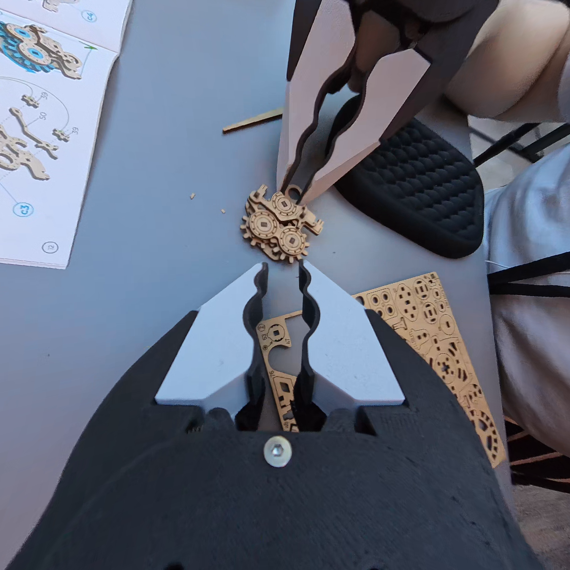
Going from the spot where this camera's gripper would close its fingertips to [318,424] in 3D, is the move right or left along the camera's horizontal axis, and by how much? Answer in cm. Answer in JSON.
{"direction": "right", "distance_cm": 2.2}

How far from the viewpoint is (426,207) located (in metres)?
0.21

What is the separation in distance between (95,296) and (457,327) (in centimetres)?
27.5

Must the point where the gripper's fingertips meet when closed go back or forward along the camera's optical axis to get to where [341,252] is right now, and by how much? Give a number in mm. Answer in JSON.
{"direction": "forward", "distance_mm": 40}

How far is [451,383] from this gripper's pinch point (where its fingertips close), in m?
0.18

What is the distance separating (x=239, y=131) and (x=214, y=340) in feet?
0.56

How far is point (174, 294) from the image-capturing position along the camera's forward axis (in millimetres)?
142

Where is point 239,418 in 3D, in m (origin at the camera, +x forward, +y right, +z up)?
(0.139, -0.027, -0.078)

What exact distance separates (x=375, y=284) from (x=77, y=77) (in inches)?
9.53

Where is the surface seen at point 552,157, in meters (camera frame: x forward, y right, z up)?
(0.260, 0.291, 0.139)

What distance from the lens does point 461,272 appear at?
0.789ft

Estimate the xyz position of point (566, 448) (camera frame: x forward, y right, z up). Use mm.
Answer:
(224, 264, -153)

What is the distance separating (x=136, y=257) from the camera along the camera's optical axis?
0.14m

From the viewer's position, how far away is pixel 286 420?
5.76 inches

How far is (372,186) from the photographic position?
195mm

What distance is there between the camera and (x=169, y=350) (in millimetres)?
78

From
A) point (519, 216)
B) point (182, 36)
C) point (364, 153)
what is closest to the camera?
point (364, 153)

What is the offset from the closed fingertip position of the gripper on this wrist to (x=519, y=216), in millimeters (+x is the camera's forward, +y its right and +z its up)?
(112, 260, 61)

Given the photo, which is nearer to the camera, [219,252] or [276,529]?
[276,529]

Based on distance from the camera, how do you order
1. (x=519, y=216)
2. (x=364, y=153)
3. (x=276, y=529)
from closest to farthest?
(x=276, y=529) < (x=364, y=153) < (x=519, y=216)

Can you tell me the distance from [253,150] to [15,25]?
14.7 centimetres

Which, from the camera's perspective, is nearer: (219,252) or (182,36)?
(219,252)

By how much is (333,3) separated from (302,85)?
0.119ft

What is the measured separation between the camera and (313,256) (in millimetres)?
182

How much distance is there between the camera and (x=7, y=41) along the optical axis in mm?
134

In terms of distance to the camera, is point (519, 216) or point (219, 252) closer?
point (219, 252)

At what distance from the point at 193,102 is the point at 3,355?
0.619 feet
